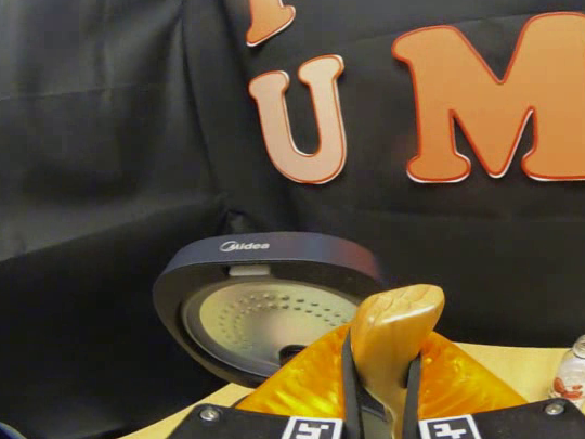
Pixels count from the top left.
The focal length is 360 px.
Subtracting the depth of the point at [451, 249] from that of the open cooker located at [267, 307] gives -31 centimetres.
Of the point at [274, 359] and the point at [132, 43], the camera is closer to the point at [274, 359].
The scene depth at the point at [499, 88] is 44 centimetres.
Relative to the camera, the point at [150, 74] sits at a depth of 89 centimetres.
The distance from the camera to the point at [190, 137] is 104 centimetres.
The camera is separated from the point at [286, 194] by 96 centimetres.
